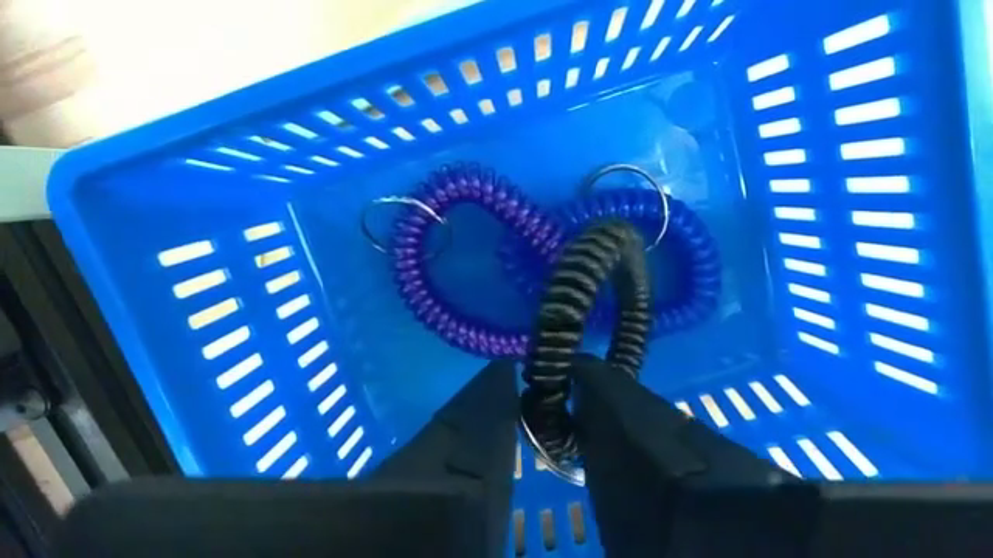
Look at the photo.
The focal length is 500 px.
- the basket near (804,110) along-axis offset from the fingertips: 0.019 m
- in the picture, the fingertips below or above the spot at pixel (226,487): Above
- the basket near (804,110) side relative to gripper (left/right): Right
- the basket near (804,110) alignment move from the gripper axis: 0.056 m right, 0.054 m up
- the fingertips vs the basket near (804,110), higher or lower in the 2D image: Lower
